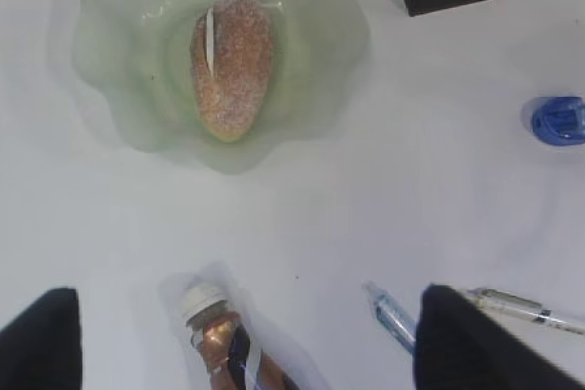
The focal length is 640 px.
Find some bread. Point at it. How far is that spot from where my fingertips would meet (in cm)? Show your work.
Where the fingertips would meet: at (248, 331), depth ≈ 12.0 cm
Bread: at (230, 66), depth ≈ 45.6 cm
Ahead = object depth - fingertip depth = 45.6 - 12.0 = 33.6 cm
Right of the fingertips ≈ -0.6 cm
Down from the fingertips ≈ -10.0 cm
Straight-line distance = √(ahead² + right² + down²) = √(33.6² + (-0.6)² + (-10.0)²) = 35.1 cm
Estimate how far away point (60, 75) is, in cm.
51.8
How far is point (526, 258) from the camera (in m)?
0.483
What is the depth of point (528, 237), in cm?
48.7
